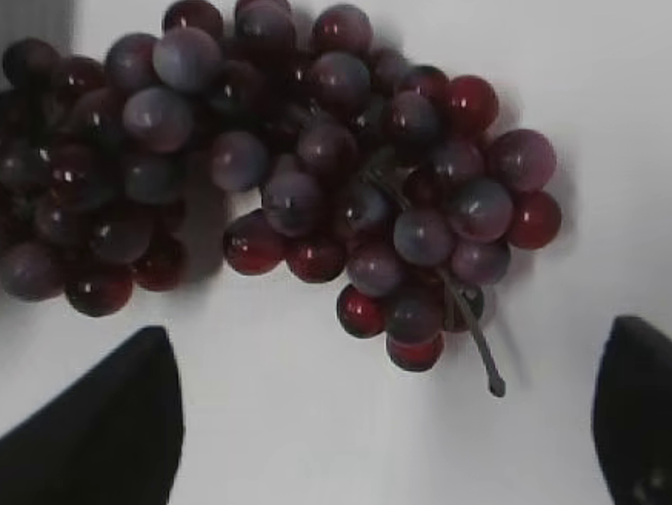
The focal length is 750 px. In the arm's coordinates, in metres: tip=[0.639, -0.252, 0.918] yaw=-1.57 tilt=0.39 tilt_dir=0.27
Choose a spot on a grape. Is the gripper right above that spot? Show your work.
Grape: at (520, 156)
Where the gripper would land: (421, 297)
Error right in the picture: about 0.028 m
Error up in the picture: about 0.041 m
Picture right, in the arm's axes = (cos(yaw), sin(yaw)) = (cos(-1.57), sin(-1.57)) = (0.001, -1.000)
Picture up, in the arm's axes = (-sin(yaw), cos(yaw)) = (1.000, 0.001)
Move = error right * picture right + error up * picture up = 0.028 * (0.001, -1.000) + 0.041 * (1.000, 0.001) = (0.041, -0.028) m
Target = tip + move = (0.639, -0.252) + (0.041, -0.028) = (0.680, -0.280) m
Length of the move = sqrt(0.041^2 + (-0.028)^2) = 0.050 m
Lined up (within 0.02 m)? 0.050 >= 0.02, so no
